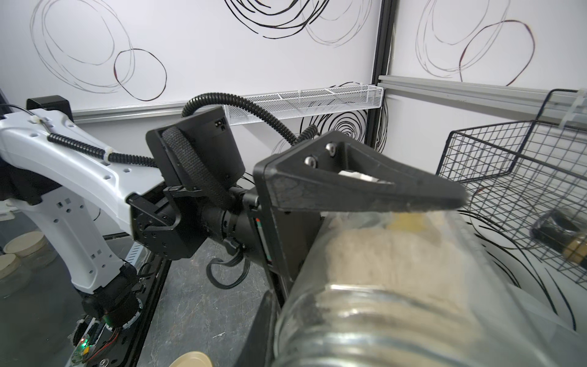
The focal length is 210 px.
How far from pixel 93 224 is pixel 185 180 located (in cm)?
32.2

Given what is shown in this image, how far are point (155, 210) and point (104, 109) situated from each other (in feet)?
1.772

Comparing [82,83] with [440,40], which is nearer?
[440,40]

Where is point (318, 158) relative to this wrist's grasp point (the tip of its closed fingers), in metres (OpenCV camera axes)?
(0.016, -0.063, 0.013)

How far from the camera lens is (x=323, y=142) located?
11.7 cm

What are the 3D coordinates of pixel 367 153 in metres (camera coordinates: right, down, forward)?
(0.045, -0.015, 0.114)

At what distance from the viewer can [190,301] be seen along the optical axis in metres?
0.513

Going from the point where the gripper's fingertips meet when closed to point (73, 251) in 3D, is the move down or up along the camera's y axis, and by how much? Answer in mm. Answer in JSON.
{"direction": "down", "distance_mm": 53}

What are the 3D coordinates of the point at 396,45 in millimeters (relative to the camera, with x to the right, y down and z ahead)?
(315, -369, 591)

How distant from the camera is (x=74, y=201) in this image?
318mm

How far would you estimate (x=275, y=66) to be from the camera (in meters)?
0.593

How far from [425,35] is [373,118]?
9.77 inches

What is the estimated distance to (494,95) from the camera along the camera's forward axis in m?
0.355

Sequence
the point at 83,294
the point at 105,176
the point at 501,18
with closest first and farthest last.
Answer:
the point at 105,176, the point at 501,18, the point at 83,294

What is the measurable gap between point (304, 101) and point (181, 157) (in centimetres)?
53.0

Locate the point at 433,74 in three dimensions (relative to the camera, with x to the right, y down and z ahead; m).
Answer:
(0.354, -0.244, 0.496)

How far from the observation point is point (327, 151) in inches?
4.51

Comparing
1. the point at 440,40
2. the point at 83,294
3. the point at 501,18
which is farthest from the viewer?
the point at 440,40

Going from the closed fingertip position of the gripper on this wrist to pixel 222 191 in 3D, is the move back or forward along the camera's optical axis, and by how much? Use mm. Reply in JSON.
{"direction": "forward", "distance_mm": 63}

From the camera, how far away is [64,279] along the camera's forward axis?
582 millimetres

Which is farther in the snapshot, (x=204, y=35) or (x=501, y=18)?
(x=204, y=35)

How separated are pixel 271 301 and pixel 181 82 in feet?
2.078

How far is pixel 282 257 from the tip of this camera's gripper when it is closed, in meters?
0.024

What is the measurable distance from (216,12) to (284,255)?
61.6 centimetres

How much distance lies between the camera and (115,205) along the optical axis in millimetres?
199

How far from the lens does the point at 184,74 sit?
1.826ft
